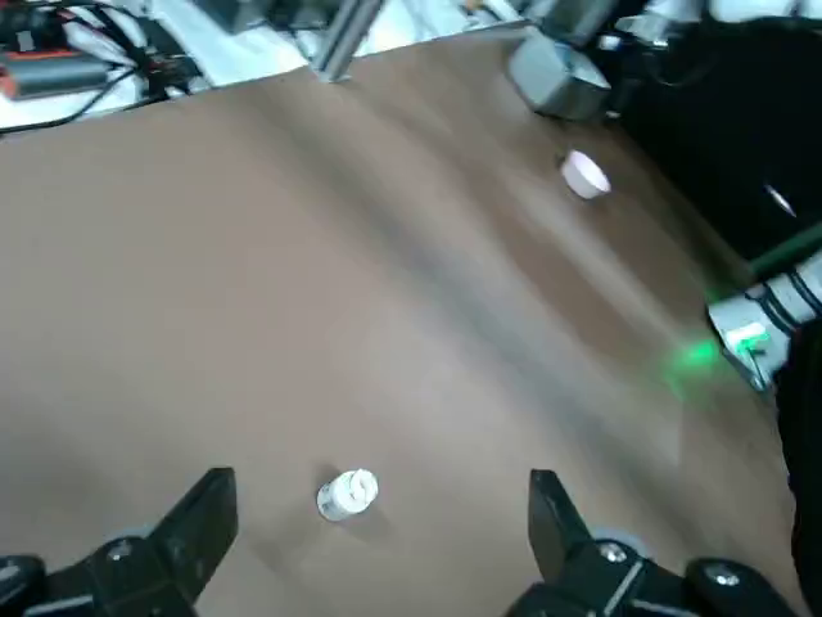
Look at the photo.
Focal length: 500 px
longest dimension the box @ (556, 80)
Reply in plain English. It's 276 mm long.
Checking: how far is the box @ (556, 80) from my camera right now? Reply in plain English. Somewhere near 1178 mm.
